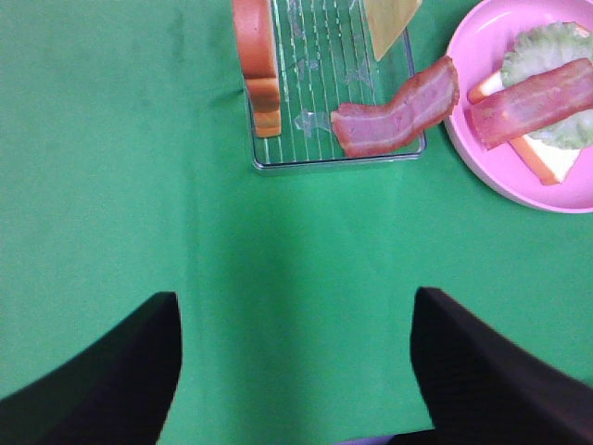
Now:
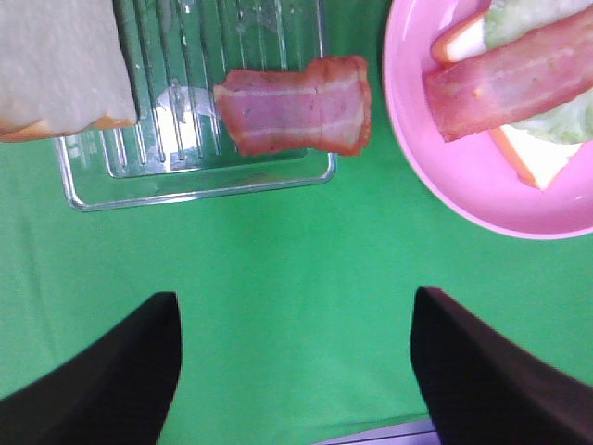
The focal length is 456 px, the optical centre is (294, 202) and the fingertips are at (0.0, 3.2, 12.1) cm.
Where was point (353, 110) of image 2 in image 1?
[443, 90]
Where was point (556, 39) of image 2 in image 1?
[548, 81]
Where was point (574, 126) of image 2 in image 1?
[572, 136]
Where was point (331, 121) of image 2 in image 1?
[422, 111]
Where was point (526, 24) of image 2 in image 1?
[527, 74]
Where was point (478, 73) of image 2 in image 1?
[503, 101]
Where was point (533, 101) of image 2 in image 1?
[541, 118]
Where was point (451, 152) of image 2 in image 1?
[490, 158]
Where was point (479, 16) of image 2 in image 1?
[496, 71]
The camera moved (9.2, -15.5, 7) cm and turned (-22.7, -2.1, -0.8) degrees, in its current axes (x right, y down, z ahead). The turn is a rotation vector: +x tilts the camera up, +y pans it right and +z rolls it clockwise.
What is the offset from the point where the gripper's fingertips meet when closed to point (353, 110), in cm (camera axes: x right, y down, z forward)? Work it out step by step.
In image 1: (443, 90)
Lens distortion: small
Corrected for the turn = (443, 90) rotated by (22.7, 2.1, 0.8) degrees = (499, -136)
Parallax in y = -136 − 110 = -246 px
Pixels from centre = -136 − 202 = -338 px
Depth = (focal length × move down − pixels from centre × move ahead) ÷ parallax = (456 × (-15.5) − (-338) × 7) ÷ (-246) = (-7068 − (-2366)) ÷ (-246) = -4702 ÷ (-246) = 19.1 cm
Right of the camera = (x − centre x) × depth ÷ focal length = (353 − 294) × 19.1 ÷ 456 = 2.5 cm
Down from the camera = (y − centre y) × depth ÷ focal length = (110 − 202) × 19.1 ÷ 456 = -3.9 cm
From the fingertips = (right, down, depth) − fingertips = (2.5, -3.9, 19.1) − (0.0, 3.2, 12.1) = (2.5, -7.1, 7.0) cm
Between the fingers? no
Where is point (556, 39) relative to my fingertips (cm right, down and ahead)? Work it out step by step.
In image 1: (548, 81)
Lens distortion: small
Corrected for the turn = (548, 81) rotated by (22.7, 2.1, 0.8) degrees = (634, -150)
Parallax in y = -150 − 39 = -189 px
Pixels from centre = -150 − 202 = -352 px
Depth = (focal length × move down − pixels from centre × move ahead) ÷ parallax = (456 × (-15.5) − (-352) × 7) ÷ (-189) = (-7068 − (-2464)) ÷ (-189) = -4604 ÷ (-189) = 24.4 cm
Right of the camera ≈ 13.8 cm
Down from the camera ≈ -8.6 cm
From the fingertips = (right, down, depth) − fingertips = (13.8, -8.6, 24.4) − (0.0, 3.2, 12.1) = (13.8, -11.8, 12.3) cm
Between the fingers? no
